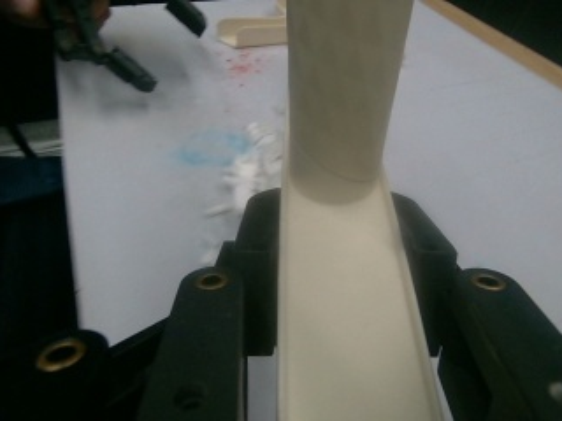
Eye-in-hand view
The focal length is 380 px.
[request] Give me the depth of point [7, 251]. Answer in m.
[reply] The camera is 0.271 m from point [7, 251].
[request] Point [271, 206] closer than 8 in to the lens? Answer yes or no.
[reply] yes
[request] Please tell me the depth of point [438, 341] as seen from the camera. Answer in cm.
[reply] Approximately 7.7 cm.
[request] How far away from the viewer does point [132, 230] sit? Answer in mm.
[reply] Around 242 mm.
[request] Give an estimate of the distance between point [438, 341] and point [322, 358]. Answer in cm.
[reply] Just about 2.6 cm.
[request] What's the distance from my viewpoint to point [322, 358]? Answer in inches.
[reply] Roughly 2.7 in from the viewpoint.
